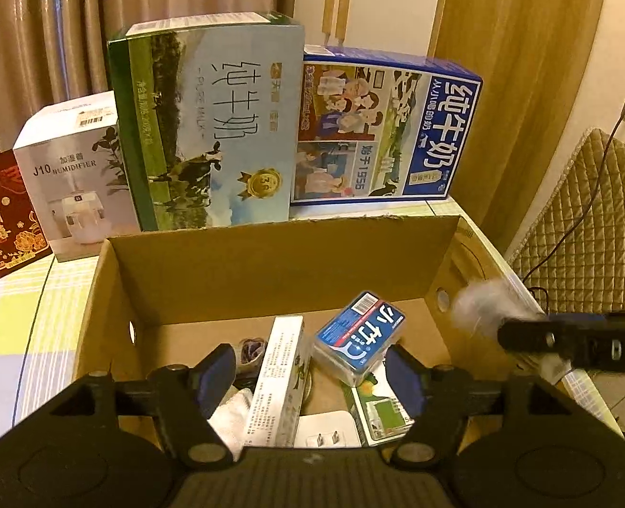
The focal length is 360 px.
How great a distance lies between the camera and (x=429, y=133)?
480mm

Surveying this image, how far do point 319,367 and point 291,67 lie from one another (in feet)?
1.01

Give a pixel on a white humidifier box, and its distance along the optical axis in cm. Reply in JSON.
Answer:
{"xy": [73, 171], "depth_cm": 32.1}

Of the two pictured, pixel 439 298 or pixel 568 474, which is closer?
pixel 568 474

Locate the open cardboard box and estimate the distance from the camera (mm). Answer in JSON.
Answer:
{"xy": [273, 267], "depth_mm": 320}

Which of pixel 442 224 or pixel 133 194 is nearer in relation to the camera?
pixel 442 224

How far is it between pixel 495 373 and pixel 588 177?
0.65 m

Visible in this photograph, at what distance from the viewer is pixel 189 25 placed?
11.11 inches

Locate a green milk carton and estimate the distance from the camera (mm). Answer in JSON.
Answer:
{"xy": [211, 129], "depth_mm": 357}

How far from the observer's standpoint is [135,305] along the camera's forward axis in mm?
312

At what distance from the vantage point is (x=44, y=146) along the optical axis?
28.7 centimetres

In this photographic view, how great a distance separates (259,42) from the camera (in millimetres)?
306

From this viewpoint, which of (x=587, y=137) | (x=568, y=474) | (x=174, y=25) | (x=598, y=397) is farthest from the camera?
(x=587, y=137)

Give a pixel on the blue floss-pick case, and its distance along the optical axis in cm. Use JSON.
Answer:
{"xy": [359, 336], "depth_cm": 29.5}

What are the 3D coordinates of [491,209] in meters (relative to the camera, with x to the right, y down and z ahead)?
(0.455, -0.117, 0.823)

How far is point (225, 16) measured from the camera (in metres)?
0.33

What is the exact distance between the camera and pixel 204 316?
0.35 metres

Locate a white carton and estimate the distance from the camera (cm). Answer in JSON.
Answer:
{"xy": [278, 382], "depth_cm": 25.7}

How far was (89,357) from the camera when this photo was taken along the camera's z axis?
0.628ft

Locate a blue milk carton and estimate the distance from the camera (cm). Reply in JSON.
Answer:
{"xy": [388, 129], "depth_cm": 46.4}

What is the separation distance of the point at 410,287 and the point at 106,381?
13.73 inches

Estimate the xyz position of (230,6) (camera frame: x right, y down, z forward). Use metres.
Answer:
(-0.281, -0.852, 0.989)

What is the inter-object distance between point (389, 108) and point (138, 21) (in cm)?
99.6
